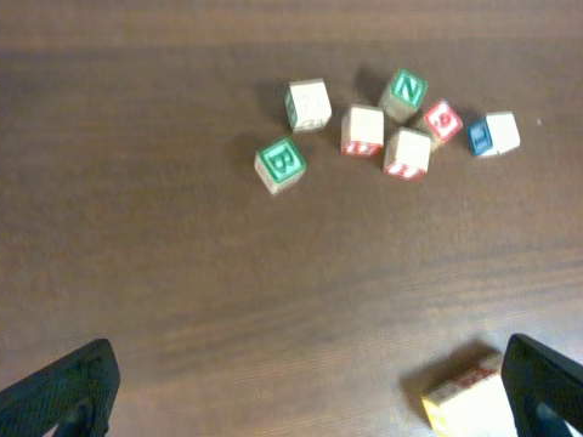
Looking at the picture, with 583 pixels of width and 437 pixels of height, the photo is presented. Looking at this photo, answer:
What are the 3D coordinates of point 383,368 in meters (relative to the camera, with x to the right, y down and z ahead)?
(0.077, 0.126, 0.327)

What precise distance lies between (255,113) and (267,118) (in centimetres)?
1.1

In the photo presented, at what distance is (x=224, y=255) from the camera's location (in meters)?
0.324

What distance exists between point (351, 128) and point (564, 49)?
310 mm

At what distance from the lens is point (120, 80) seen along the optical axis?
34.0 cm

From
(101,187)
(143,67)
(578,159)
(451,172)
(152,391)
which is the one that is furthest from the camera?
(578,159)

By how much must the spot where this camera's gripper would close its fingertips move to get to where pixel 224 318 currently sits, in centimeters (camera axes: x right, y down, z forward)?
(-5.7, 4.5, 21.9)

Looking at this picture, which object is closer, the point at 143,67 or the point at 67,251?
the point at 67,251

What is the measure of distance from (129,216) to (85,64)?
13.6cm

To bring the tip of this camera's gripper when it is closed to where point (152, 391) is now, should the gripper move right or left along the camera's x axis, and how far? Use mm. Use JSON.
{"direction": "left", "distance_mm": 107}

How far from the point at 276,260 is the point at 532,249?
25.5 cm

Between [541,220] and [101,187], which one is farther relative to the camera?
[541,220]

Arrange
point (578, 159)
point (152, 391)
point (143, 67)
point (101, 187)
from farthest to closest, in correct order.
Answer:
point (578, 159) > point (143, 67) > point (101, 187) > point (152, 391)

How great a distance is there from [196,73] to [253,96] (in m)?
0.053

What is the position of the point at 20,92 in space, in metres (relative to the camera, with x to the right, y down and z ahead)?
(-0.216, -0.100, 0.324)

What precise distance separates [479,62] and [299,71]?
7.87 inches

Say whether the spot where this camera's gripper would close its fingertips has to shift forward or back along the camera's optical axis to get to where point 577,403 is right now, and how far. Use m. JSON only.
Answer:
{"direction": "back", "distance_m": 0.029}

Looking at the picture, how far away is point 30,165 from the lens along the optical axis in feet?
1.030

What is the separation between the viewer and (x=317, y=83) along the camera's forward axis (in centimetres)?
33.6

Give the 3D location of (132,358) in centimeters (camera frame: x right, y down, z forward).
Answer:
(-11.7, 10.4, 29.7)

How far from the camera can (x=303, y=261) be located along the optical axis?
334 mm

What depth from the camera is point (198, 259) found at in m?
0.320

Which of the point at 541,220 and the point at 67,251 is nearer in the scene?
the point at 67,251

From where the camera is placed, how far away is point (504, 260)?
367 mm

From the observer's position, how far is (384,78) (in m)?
0.386

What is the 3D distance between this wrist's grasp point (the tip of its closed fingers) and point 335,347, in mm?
242

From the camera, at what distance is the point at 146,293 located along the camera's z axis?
1.011ft
